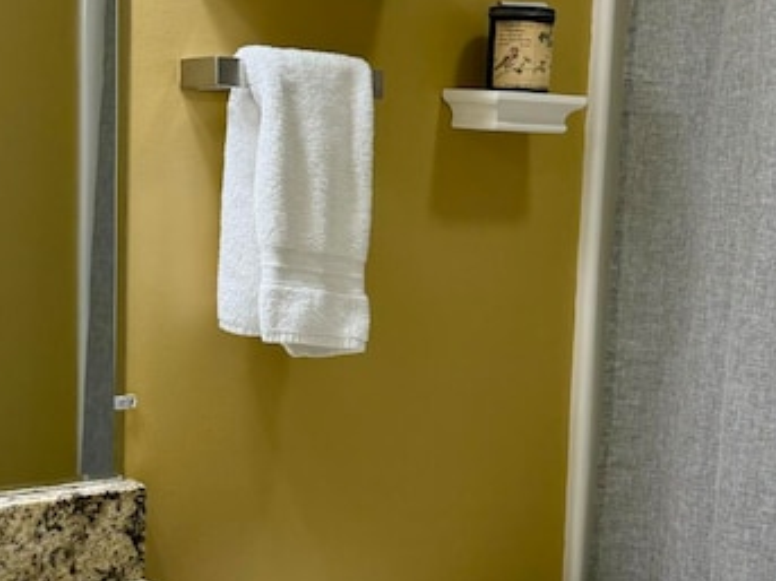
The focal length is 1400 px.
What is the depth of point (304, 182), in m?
1.412
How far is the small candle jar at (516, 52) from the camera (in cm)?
165.5
